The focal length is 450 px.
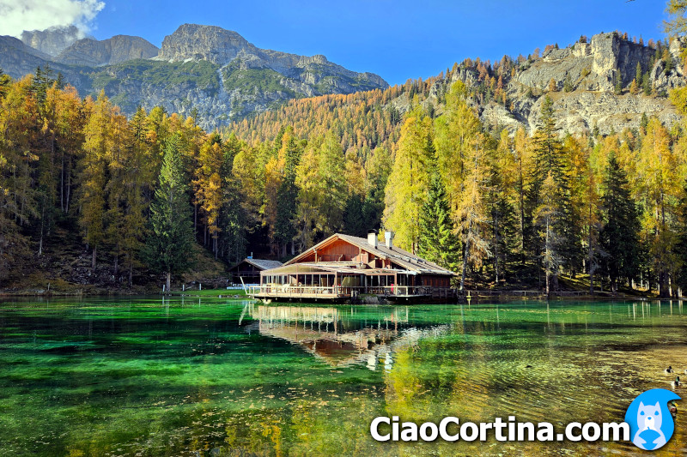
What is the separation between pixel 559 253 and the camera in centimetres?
5162

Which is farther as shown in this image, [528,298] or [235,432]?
[528,298]

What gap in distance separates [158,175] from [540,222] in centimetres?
5404

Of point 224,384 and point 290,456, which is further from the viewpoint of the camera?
point 224,384

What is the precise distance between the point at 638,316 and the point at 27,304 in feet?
143

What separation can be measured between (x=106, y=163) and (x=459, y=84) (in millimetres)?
46037

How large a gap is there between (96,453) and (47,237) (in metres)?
58.2

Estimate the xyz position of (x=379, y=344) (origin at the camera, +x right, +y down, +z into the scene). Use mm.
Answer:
(1371, 4354, 16719)

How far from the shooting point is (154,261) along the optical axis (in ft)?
174

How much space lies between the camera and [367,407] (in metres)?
8.55

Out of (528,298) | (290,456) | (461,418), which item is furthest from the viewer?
(528,298)

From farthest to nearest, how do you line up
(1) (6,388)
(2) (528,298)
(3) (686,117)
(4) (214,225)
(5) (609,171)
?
(4) (214,225)
(5) (609,171)
(2) (528,298)
(3) (686,117)
(1) (6,388)

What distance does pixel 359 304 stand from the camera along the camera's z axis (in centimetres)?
4003

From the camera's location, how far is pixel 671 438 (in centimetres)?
696

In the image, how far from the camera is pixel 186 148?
72.3m

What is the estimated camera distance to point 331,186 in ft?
259

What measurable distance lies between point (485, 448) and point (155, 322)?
2143 cm

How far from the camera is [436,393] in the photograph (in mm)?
9516

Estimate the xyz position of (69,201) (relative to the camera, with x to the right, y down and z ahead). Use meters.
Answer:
(-39.22, -3.93, 63.62)

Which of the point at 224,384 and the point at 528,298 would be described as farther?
the point at 528,298

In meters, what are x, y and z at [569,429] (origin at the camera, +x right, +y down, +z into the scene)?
(3.73, 3.33, 7.34)

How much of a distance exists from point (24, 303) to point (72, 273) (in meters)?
15.2

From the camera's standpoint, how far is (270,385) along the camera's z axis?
34.0 feet
